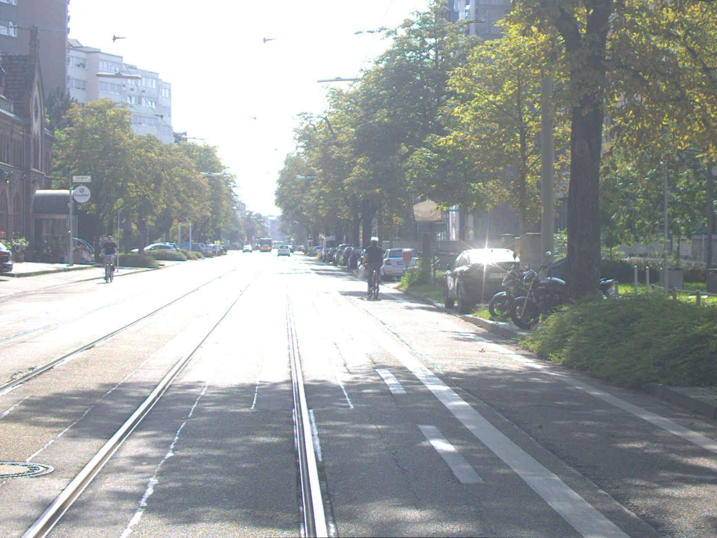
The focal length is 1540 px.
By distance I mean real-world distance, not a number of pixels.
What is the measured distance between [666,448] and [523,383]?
570cm

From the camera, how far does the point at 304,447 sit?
38.8 feet

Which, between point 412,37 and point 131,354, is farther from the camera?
point 412,37

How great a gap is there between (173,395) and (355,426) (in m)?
3.36

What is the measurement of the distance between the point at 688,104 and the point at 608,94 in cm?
131

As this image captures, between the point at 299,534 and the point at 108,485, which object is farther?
the point at 108,485

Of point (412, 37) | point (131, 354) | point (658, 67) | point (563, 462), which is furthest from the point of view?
point (412, 37)

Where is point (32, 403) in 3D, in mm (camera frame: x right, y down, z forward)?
(-3103, 1274, 14660)

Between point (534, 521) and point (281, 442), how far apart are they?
12.6ft

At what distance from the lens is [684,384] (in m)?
16.7

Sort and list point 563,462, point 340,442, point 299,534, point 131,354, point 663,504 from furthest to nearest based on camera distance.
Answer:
point 131,354, point 340,442, point 563,462, point 663,504, point 299,534

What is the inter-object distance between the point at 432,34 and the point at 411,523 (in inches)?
1867

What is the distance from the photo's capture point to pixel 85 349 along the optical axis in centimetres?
2248

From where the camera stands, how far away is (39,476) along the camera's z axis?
32.9 ft

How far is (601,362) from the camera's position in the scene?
20498 millimetres

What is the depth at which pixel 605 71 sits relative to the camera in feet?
84.7

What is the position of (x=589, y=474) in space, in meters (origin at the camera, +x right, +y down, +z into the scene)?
(1.59, 1.41, 10.56)

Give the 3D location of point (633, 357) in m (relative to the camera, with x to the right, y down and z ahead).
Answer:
(3.44, 1.10, 19.11)

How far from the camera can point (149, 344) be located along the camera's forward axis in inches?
926

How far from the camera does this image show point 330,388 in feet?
54.5

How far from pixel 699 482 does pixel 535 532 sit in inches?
99.6

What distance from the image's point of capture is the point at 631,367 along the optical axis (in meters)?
19.0

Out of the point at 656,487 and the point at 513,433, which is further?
the point at 513,433
